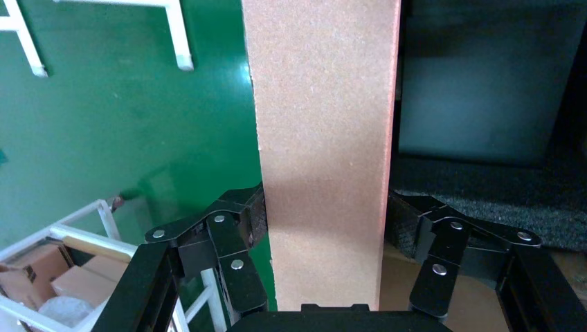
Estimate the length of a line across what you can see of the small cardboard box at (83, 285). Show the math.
Actual size ≈ 11.4 cm
Opposite edges: (78, 298), (89, 271)
Apparent size = √((89 - 78)² + (298 - 271)²) = 29 px
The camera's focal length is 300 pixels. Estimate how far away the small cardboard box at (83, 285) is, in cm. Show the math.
Distance from the camera = focal length · actual size / apparent size = 300 · 11.4 / 29 = 117.9 cm
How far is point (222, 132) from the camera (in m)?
1.344
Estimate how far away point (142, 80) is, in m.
1.376
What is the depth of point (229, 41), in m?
1.118
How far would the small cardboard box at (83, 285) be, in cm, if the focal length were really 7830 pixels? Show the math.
Distance from the camera = focal length · actual size / apparent size = 7830 · 11.4 / 29 = 3078.0 cm
